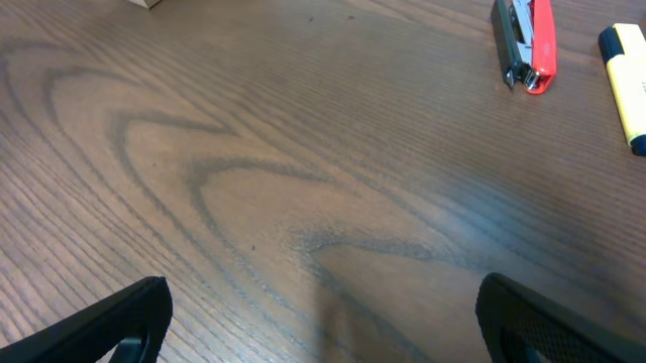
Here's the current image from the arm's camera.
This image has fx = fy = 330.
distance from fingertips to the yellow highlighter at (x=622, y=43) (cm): 30
